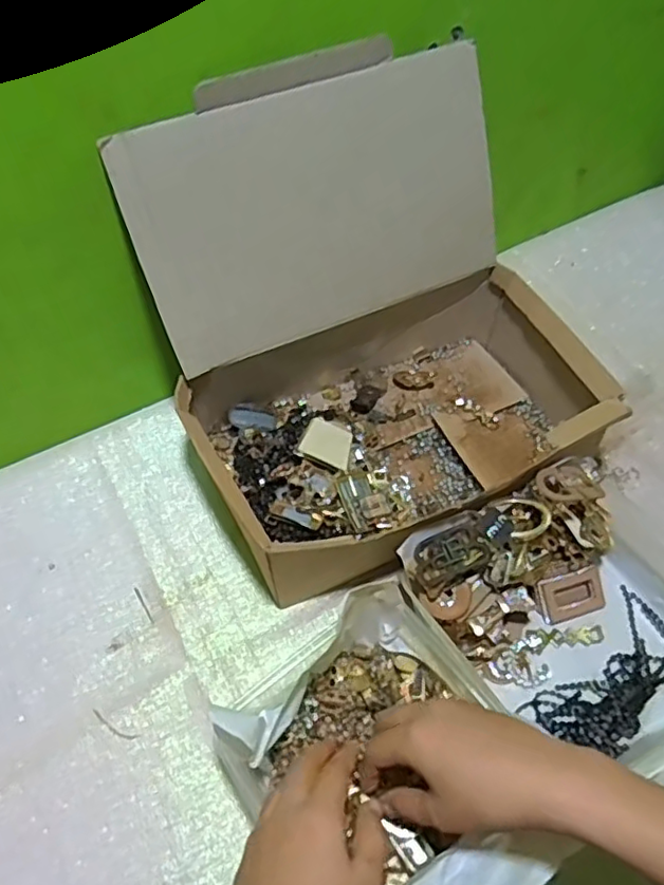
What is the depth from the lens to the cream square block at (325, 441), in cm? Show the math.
Edge pixels: (302, 435), (350, 452)
Physical size across the line of sight ≈ 4.6 cm
Size in the image = √((350 − 302)² + (452 − 435)²) = 51 px
Focal length ≈ 650 px
Depth = focal length × physical size / size in the image = 650 × 4.6 / 51 = 58.6 cm
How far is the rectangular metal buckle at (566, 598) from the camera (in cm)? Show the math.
Edge pixels: (538, 605), (602, 586)
Physical size across the line of sight ≈ 5.5 cm
Size in the image = √((602 − 538)² + (605 − 586)²) = 67 px
Depth = focal length × physical size / size in the image = 650 × 5.5 / 67 = 53.4 cm
